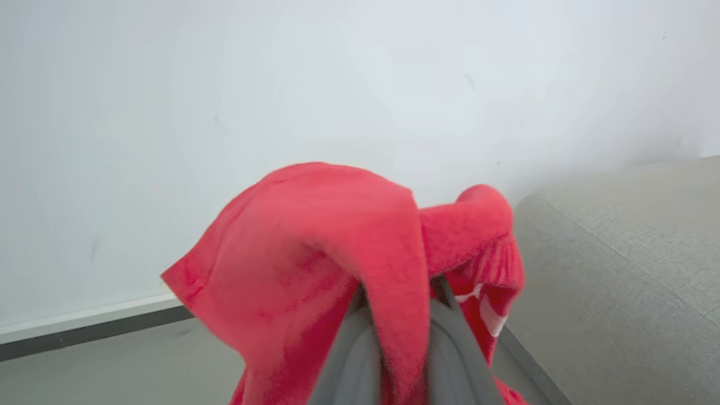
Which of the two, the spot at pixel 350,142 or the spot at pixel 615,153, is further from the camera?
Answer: The spot at pixel 615,153.
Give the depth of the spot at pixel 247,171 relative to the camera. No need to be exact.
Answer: 59cm.
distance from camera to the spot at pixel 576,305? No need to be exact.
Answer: 44cm.
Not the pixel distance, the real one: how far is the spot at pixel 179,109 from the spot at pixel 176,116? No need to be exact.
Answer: 1cm.
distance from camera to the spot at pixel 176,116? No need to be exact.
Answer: 51cm.
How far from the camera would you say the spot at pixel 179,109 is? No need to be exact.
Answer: 51cm.
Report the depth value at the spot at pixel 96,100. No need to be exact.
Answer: 47cm.
